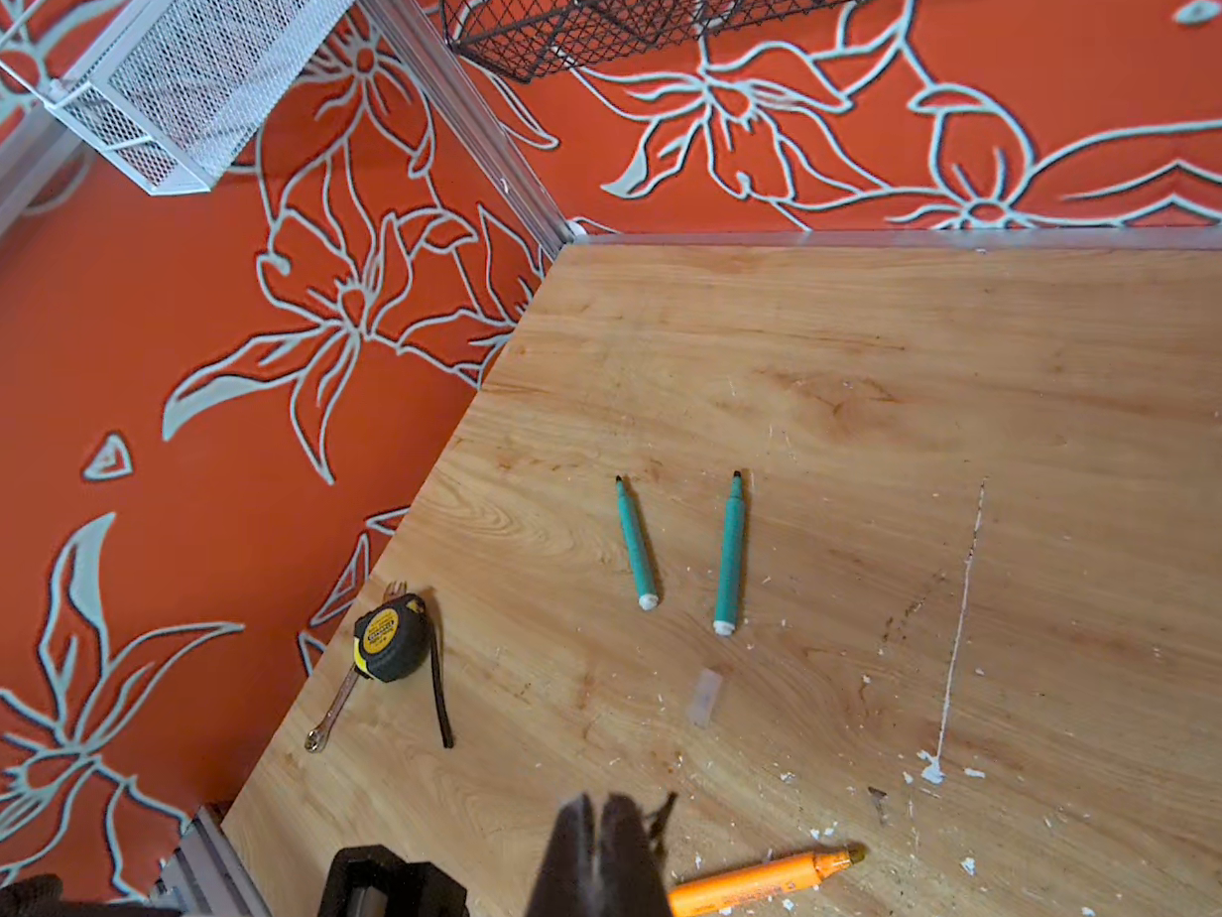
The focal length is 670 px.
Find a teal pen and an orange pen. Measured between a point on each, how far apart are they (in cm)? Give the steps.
Teal pen: at (629, 512), depth ≈ 56.8 cm
Orange pen: at (748, 884), depth ≈ 38.7 cm
Difference in the image plane ≈ 19.7 cm
Depth difference = 56.8 − 38.7 = 18.1 cm
Total distance = √(difference in the image plane² + depth difference²) = √(19.7² + 18.1²) = 26.8 cm
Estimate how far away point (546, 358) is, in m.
0.755
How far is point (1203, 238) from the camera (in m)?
0.450
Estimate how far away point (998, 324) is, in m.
0.487
